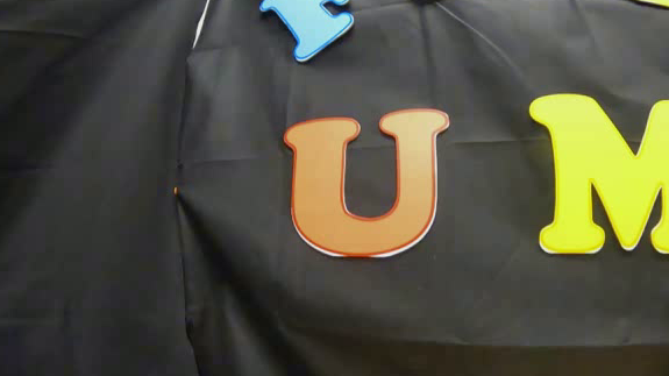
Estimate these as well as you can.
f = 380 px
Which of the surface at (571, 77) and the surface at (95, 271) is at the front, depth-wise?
the surface at (571, 77)
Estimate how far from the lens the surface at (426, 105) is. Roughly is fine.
602 mm
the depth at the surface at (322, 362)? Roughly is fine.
574 mm
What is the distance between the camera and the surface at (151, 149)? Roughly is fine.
728 mm
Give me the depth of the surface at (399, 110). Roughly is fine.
621 mm
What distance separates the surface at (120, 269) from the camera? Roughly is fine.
630 mm
